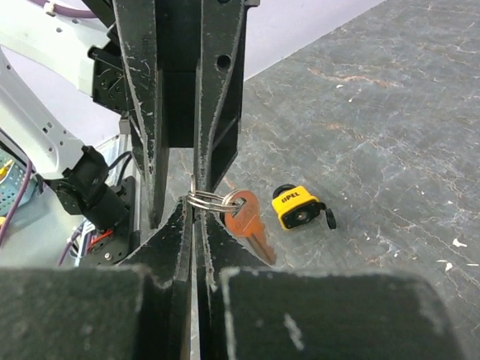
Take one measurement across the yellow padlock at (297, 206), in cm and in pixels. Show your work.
Real size ≈ 5.9 cm
Endpoints: (273, 207), (326, 206)
Size in the image = sqrt((326 - 273)^2 + (207 - 206)^2) = 53 px
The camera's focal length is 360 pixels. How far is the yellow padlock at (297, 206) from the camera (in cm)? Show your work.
Depth = focal length * real size / size in the image = 360 * 5.9 / 53 = 40.1 cm
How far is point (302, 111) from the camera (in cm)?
57.0
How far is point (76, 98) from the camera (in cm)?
81.2
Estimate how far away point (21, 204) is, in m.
0.879
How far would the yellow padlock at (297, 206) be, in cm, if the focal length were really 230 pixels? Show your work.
Depth = focal length * real size / size in the image = 230 * 5.9 / 53 = 25.6 cm
